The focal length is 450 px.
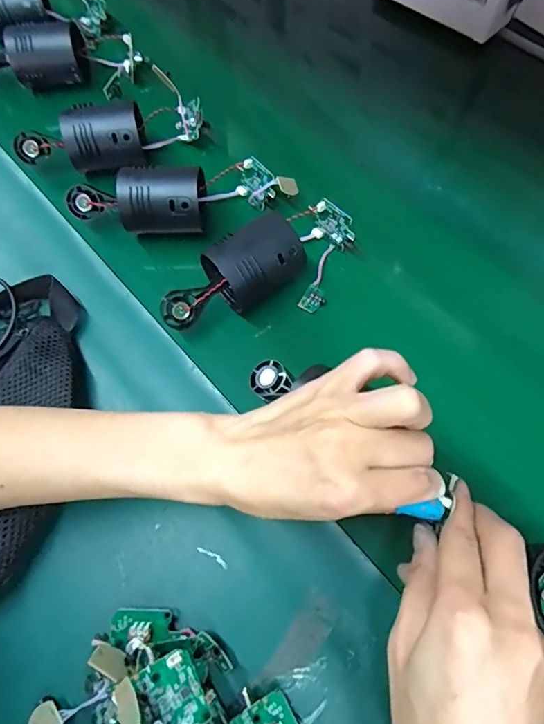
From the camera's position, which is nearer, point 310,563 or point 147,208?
point 310,563

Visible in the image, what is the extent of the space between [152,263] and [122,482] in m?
0.26

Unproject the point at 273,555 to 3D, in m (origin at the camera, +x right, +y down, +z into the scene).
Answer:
(0.001, 0.124, 0.293)

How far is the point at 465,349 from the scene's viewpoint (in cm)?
85.2

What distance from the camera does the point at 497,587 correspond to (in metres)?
0.20

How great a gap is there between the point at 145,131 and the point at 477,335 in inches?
26.48

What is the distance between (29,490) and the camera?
0.23 meters

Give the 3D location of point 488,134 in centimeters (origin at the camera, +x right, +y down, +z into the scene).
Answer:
(29.4, -30.9, 59.3)

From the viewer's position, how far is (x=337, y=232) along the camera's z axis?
1.210 feet

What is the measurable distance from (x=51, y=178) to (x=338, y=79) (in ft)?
1.63

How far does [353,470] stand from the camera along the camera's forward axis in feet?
0.66

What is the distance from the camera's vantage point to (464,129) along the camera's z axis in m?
0.60

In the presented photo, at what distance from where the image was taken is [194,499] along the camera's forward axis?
23.3 cm

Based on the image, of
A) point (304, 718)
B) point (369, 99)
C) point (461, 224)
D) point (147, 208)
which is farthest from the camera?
point (461, 224)

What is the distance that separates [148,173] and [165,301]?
0.362 ft

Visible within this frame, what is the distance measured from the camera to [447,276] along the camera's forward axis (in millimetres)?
806

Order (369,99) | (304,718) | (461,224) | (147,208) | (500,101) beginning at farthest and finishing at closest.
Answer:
(461,224)
(369,99)
(500,101)
(147,208)
(304,718)

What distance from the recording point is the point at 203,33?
86.4cm

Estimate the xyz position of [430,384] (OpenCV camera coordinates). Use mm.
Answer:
(322, 44, 910)

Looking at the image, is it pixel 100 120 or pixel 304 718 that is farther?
pixel 100 120

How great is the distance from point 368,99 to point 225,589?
673 millimetres

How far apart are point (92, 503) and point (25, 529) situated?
0.04 m

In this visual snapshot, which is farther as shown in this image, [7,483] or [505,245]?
[505,245]
